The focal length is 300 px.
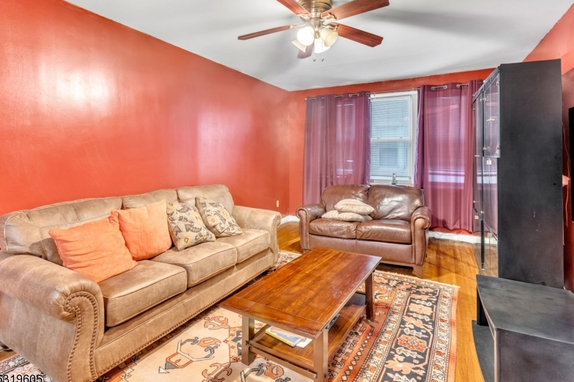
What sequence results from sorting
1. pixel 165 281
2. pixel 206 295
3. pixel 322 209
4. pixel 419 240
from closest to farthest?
pixel 165 281 < pixel 206 295 < pixel 419 240 < pixel 322 209

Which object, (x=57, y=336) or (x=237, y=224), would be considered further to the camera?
(x=237, y=224)

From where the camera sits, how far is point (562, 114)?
2.29 metres

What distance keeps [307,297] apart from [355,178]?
3421 millimetres

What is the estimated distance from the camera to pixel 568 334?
4.58ft

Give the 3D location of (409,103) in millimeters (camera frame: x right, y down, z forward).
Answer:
(1887, -1351, 4587)

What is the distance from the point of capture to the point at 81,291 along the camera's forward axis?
1488 millimetres

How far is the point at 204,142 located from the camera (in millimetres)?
3691

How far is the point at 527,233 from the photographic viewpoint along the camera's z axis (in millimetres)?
2102

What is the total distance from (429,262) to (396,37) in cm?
251

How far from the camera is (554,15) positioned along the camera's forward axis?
96.8 inches

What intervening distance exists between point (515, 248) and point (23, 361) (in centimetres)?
335

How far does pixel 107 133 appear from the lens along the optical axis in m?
2.66

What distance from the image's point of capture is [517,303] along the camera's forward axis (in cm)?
169

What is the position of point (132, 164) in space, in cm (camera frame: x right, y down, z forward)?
(-149, -25, 288)

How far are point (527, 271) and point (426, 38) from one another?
231 centimetres

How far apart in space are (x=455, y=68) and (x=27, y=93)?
15.1 feet

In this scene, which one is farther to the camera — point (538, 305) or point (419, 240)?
point (419, 240)

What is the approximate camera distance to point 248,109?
4.39m

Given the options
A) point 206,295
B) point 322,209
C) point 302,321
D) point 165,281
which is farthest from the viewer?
point 322,209

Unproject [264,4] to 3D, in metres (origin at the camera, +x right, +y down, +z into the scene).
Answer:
(-0.18, -1.47, 2.34)

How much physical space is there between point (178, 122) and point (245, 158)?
124 centimetres

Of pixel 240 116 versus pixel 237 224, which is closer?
pixel 237 224
